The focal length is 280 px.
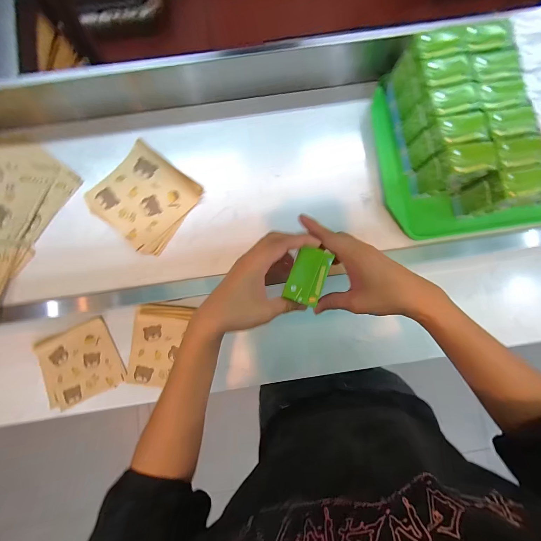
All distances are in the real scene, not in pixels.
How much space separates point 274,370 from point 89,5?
1688mm

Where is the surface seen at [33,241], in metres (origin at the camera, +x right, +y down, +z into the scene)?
(-0.404, -0.049, 0.479)

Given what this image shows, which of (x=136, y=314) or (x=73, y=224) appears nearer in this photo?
(x=73, y=224)

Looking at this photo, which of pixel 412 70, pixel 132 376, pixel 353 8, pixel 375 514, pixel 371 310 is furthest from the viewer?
pixel 353 8

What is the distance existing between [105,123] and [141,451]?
576 mm

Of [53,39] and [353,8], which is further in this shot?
[353,8]

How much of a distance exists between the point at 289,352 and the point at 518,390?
1.239ft

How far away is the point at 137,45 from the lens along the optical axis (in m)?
1.215

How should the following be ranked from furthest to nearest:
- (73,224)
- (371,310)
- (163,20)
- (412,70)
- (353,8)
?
(353,8) → (163,20) → (73,224) → (412,70) → (371,310)

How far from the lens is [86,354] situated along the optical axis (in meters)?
0.573

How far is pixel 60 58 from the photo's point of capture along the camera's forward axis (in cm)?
70.5

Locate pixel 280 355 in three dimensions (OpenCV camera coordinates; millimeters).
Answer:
(20, 179, 591)

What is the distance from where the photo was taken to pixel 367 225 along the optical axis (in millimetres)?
497

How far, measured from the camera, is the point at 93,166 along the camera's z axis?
506mm

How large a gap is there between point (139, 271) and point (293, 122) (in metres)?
0.372

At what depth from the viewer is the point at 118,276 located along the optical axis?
468 millimetres

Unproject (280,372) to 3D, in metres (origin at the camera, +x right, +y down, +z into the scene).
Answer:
(0.021, 0.215, 0.588)

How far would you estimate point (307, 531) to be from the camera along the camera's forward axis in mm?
219

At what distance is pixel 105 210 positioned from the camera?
1.555ft

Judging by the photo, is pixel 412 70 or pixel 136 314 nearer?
pixel 412 70

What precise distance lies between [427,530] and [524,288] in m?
0.615

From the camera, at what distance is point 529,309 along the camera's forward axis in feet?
1.992

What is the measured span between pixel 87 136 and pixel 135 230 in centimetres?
23.8
